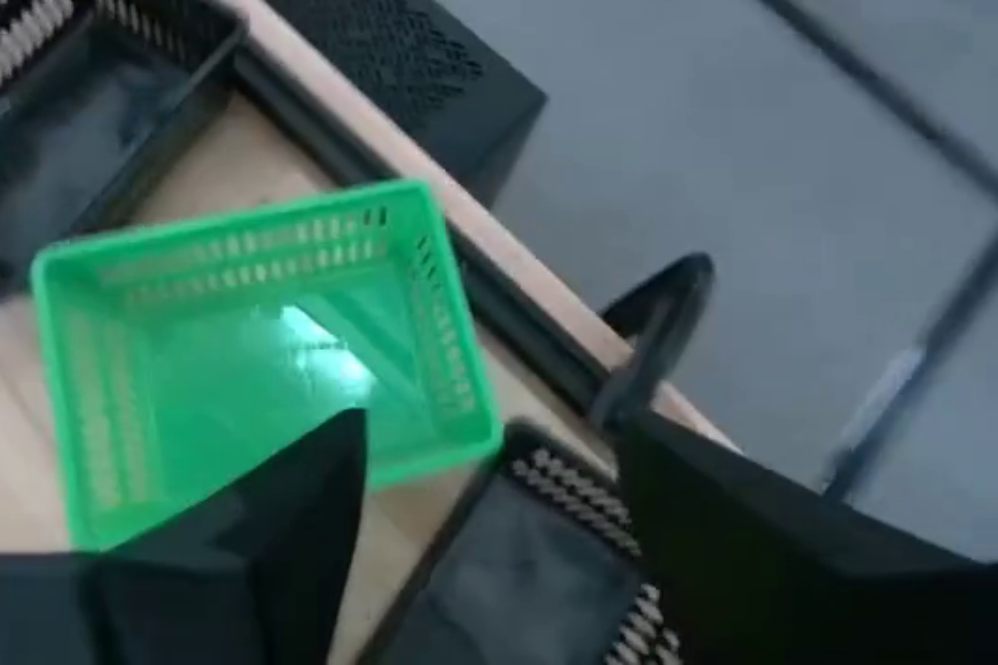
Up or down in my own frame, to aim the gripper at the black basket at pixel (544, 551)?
down
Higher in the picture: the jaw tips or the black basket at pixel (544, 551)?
the jaw tips
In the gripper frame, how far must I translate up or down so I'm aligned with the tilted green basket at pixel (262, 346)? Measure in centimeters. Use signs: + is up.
-5.0
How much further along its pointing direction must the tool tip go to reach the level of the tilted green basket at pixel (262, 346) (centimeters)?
16.3
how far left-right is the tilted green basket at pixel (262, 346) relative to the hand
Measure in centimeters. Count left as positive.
+9.4
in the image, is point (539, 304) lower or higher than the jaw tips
higher
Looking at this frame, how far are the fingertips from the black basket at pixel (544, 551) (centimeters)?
18.6
